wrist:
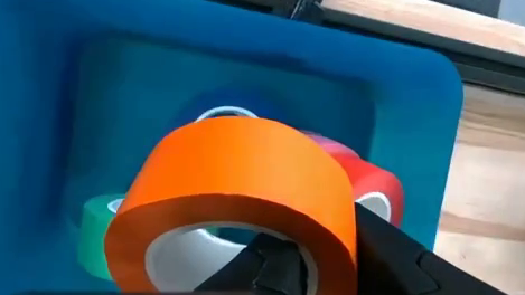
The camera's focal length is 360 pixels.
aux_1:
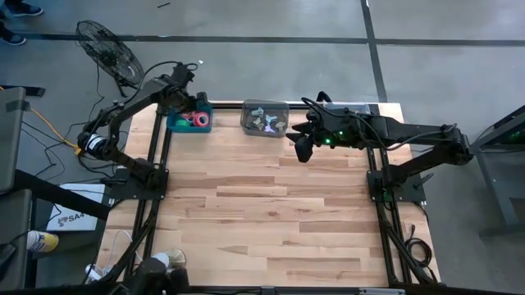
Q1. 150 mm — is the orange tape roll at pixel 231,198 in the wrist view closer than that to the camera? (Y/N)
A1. Y.

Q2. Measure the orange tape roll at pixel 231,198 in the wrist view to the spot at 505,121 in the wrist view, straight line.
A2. 234 mm.

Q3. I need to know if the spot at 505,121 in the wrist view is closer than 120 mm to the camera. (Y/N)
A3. N.

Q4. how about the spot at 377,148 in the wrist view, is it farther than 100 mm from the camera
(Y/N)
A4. Y.

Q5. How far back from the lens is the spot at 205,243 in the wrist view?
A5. 106 mm.

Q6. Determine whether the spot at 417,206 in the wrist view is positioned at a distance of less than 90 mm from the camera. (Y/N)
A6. N.

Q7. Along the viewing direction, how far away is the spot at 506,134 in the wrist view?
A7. 231 mm.

